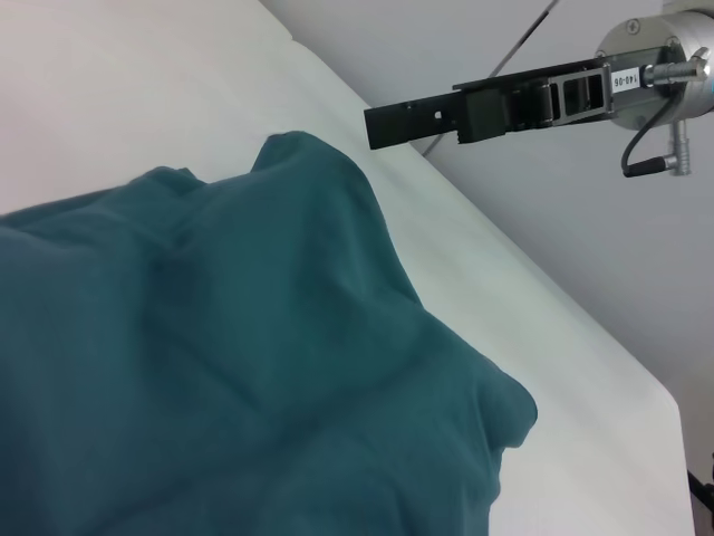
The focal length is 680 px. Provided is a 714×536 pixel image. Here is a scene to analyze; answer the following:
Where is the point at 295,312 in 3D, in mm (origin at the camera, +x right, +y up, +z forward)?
(-22, -16, 280)

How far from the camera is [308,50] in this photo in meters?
0.81

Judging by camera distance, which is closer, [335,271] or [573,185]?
[335,271]

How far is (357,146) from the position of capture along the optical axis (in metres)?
0.66

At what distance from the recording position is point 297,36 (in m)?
0.86

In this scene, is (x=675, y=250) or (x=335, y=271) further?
(x=675, y=250)

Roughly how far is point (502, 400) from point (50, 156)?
0.794 ft

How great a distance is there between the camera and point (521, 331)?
58.0 cm

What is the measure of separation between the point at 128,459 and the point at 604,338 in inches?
24.39

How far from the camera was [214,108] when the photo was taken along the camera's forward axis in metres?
0.50

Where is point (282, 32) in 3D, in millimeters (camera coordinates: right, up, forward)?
(-77, 278, 792)

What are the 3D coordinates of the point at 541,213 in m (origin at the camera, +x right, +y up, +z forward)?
(0.225, 0.069, 0.796)

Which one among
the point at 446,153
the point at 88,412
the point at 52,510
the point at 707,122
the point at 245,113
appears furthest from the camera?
the point at 446,153

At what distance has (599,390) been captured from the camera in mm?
601

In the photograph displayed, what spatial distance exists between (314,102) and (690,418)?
2246 mm

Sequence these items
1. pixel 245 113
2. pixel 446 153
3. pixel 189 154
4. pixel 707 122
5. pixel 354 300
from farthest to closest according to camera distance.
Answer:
pixel 446 153, pixel 707 122, pixel 245 113, pixel 189 154, pixel 354 300

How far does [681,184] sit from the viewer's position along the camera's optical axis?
0.73 meters

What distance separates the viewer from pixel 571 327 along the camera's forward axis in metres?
0.68

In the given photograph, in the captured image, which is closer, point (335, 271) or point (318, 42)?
point (335, 271)

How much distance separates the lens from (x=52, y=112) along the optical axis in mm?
356

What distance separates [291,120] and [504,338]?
0.848ft

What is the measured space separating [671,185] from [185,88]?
52.8 centimetres

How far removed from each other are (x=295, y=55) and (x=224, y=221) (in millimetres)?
517
